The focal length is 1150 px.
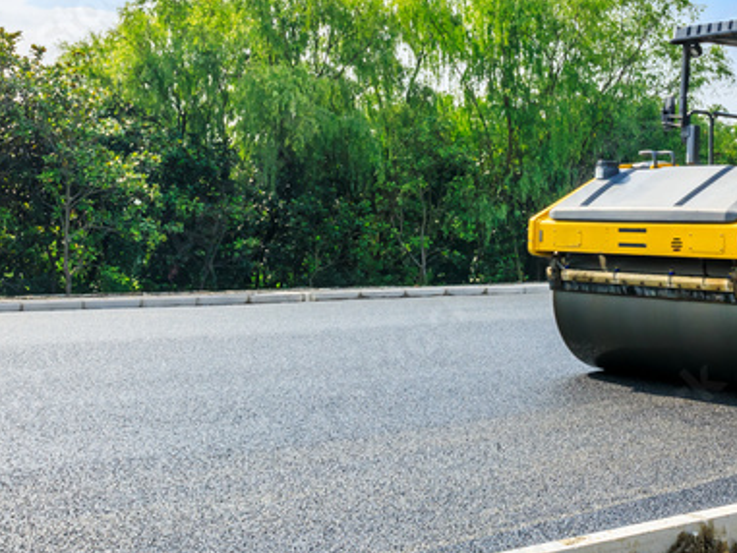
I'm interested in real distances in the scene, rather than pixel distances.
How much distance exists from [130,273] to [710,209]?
48.1ft

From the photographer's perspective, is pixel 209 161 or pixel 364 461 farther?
pixel 209 161

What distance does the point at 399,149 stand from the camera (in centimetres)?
2361

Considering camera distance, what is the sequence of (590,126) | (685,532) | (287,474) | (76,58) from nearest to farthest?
(685,532) < (287,474) < (76,58) < (590,126)

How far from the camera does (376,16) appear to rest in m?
23.4

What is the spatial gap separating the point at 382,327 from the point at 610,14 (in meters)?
15.4

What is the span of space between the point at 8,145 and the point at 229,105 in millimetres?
4521

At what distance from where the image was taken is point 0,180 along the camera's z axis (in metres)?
18.6

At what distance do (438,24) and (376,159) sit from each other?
11.6 feet

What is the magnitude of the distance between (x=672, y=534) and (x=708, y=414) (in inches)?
118

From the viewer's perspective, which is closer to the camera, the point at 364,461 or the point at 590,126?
the point at 364,461

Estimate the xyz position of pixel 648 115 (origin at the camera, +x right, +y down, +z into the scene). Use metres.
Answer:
(5.95, -3.42, 23.76)

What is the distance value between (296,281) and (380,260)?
1896 mm

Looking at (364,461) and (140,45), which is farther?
(140,45)

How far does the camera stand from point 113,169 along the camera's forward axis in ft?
61.7

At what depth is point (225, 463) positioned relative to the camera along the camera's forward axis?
541cm

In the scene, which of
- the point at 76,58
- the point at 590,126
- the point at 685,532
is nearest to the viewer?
the point at 685,532

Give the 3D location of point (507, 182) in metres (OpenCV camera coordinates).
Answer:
(2.98, -2.01, 24.22)

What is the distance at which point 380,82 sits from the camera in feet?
77.1

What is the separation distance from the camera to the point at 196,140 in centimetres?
2165

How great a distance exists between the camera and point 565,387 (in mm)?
7354

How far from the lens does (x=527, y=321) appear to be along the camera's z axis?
11562 mm

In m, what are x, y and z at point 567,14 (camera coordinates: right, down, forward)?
(4.28, -5.62, 23.94)
